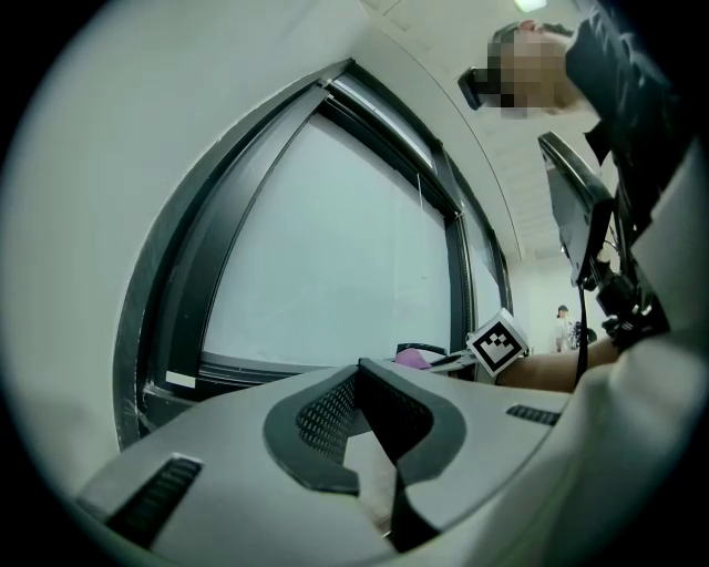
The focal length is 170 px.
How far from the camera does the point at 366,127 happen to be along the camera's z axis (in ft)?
1.461

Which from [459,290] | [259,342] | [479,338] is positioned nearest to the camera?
[479,338]

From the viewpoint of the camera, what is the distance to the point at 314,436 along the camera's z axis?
0.200 ft

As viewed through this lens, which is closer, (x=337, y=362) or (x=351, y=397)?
(x=351, y=397)

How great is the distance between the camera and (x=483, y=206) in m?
1.456

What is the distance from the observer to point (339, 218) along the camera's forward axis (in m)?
0.393

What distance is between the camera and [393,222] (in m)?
0.525

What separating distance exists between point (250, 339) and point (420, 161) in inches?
30.82

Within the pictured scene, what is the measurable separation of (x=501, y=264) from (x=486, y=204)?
2.334 feet

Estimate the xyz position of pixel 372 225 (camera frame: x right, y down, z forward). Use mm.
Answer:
(50, -166, 462)

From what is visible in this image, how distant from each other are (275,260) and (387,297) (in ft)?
0.961

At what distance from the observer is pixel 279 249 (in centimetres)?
29.5

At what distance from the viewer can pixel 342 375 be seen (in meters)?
0.090

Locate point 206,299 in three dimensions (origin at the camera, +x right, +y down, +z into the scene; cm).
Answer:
(-16.1, 1.8, 14.5)

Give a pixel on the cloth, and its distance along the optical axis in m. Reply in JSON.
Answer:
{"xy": [413, 358], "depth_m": 0.294}

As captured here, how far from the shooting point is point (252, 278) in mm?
258

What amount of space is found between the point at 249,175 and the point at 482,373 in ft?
1.410
